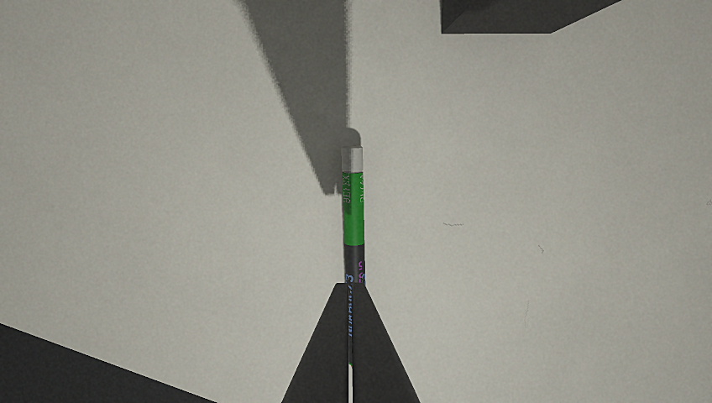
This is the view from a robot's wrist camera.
Horizontally, point (59,76) is offset from the gripper to the left.
Ignoring sideways offset, the pen is ahead of the fingertips along the gripper's axis by 1.3 in.
The displacement from the fingertips to point (348,20) in the end-effector frame is 0.0 in to the left, 4.4 in up and 1.9 in forward.
I can touch point (276,15) with my fingertips by moving 1.3 in to the left, 4.4 in up and 1.9 in forward.
Centering the claw on the pen means moving it 0.1 in to the right and 0.8 in up.
Point (59,76) lies ahead of the gripper tips, along the gripper axis, by 1.7 in.
